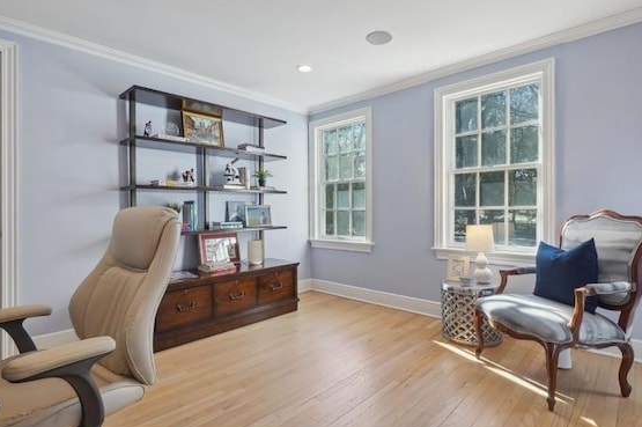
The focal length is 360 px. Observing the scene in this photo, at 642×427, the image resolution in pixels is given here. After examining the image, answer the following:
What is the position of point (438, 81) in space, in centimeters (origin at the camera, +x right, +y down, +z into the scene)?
(117, -130, 358)

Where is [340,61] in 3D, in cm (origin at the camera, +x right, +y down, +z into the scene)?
(18, -139, 336)

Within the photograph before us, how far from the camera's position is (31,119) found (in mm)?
2780

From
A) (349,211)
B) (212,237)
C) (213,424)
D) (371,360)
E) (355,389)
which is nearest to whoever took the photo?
(213,424)

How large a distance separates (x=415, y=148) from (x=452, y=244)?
106cm

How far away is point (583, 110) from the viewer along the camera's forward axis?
273cm

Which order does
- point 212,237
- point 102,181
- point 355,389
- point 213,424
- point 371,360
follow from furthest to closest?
point 212,237
point 102,181
point 371,360
point 355,389
point 213,424

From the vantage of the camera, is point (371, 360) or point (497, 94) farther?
point (497, 94)

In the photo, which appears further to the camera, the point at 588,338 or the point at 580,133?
the point at 580,133

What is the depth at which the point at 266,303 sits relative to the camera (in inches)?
143

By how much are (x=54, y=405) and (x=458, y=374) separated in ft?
7.15

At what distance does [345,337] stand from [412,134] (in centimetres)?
216

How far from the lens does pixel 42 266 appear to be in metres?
2.81

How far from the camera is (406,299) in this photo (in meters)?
3.79

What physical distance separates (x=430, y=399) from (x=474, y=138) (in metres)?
2.41

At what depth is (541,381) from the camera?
7.25 feet

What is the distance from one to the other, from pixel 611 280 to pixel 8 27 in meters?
4.46

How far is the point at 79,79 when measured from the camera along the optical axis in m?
2.99

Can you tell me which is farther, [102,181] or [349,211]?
[349,211]

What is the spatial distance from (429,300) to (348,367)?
4.78 feet

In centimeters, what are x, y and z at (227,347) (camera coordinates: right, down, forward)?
(-76, 109, 288)

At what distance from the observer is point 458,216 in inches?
139

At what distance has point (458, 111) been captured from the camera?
140 inches
